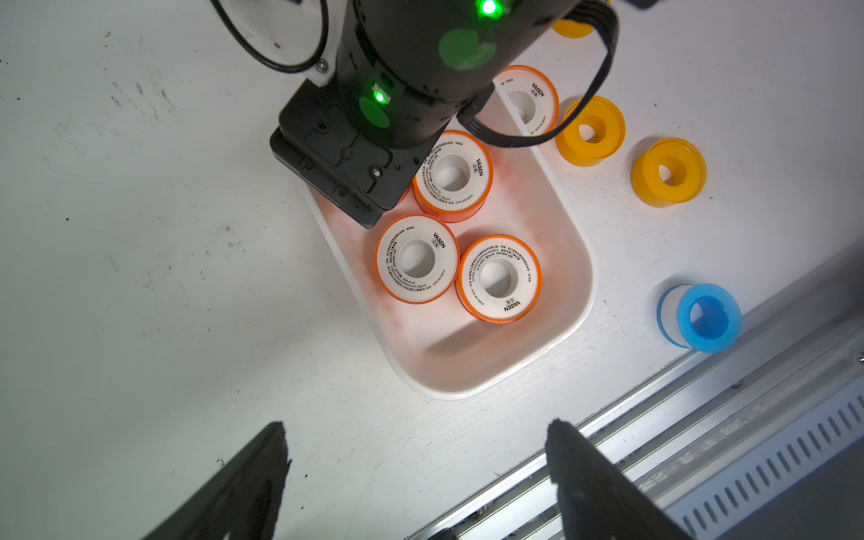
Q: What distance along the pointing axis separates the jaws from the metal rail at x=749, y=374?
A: 0.139 meters
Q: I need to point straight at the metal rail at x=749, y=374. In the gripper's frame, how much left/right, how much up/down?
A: 0.290 meters right and 0.116 meters down
